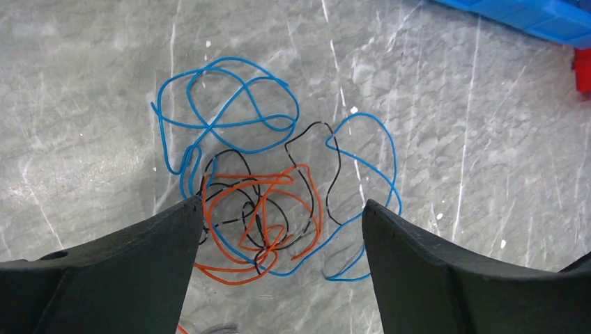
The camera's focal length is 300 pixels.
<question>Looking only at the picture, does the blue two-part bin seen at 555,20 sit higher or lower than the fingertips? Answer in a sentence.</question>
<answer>In the picture, the blue two-part bin seen at 555,20 appears higher than the fingertips.</answer>
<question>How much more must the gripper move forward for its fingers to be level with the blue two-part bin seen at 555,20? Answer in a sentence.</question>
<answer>The approach-axis offset between the TCP and the blue two-part bin seen at 555,20 is 21.7 cm.</answer>
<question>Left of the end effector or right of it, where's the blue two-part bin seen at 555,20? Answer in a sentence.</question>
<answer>Aligning the TCP with the blue two-part bin seen at 555,20 requires a shift to the right.</answer>
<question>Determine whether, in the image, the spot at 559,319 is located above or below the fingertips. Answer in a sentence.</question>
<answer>In the image, the spot at 559,319 is below the fingertips.</answer>
